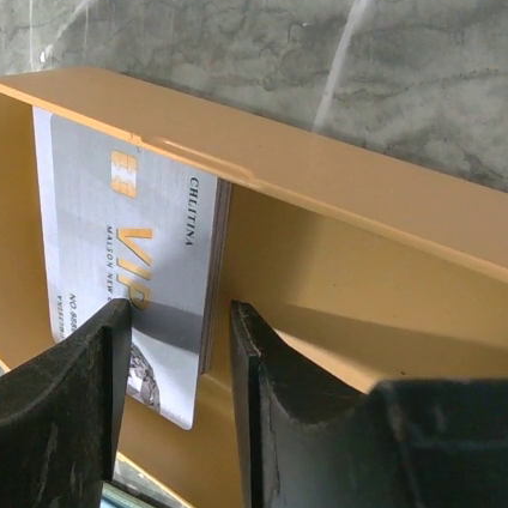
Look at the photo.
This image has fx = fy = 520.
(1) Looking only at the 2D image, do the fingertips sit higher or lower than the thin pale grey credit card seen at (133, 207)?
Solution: lower
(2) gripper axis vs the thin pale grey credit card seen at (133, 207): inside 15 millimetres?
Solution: no
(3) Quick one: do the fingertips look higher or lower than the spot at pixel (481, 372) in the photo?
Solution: higher
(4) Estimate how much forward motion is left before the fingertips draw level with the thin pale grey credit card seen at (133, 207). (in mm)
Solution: about 13 millimetres
